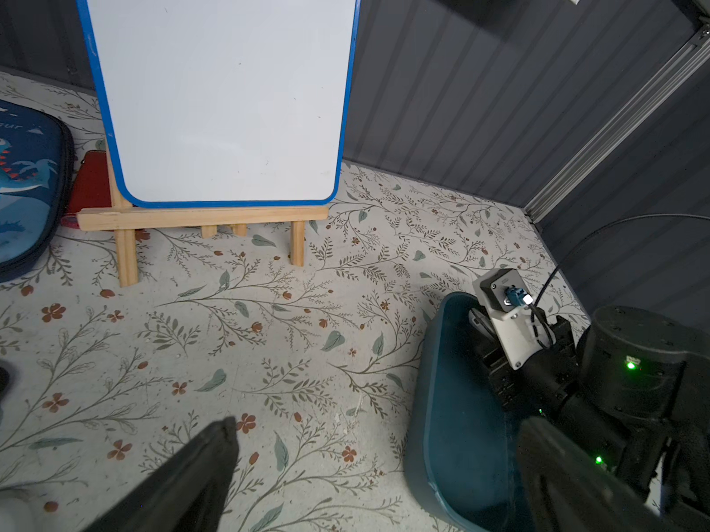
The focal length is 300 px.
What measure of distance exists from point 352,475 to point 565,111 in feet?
2.45

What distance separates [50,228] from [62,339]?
101 mm

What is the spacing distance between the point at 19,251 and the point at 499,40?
26.68 inches

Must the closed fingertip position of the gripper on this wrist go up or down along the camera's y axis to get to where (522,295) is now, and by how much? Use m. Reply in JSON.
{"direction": "up", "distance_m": 0.023}

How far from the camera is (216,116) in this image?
0.921ft

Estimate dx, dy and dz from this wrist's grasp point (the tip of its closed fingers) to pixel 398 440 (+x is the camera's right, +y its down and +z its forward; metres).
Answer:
(0.042, 0.128, 0.228)

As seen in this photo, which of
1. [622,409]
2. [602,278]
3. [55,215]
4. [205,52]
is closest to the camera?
[622,409]

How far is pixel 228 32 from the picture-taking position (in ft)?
0.84

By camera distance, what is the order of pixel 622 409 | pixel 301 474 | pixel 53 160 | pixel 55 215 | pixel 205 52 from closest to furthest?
pixel 622 409 < pixel 205 52 < pixel 301 474 < pixel 55 215 < pixel 53 160

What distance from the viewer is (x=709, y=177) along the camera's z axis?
49.9cm

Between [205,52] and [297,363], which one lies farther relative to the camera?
[297,363]

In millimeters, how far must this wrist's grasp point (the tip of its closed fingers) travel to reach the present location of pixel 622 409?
222

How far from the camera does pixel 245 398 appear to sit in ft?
0.98

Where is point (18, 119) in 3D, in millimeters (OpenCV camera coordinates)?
(-369, -151, 352)

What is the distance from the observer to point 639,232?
1.934 feet

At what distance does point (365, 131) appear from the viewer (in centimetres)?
59.9

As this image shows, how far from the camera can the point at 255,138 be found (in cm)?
30.4

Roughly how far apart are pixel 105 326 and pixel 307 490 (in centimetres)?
23.5

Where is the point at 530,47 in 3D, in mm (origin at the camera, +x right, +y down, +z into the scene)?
(311, -363, 508)

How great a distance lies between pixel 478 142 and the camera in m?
0.65

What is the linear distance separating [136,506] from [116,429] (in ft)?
0.83

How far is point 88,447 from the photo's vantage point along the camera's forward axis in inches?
9.62

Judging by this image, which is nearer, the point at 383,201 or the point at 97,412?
the point at 97,412

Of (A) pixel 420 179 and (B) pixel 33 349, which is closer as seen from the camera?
(B) pixel 33 349

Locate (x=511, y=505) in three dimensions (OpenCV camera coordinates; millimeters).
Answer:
(172, 245, 316)

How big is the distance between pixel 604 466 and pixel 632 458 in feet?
0.06

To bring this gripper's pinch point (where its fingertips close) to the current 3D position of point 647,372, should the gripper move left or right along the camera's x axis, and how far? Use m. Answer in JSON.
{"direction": "right", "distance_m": 0.190}
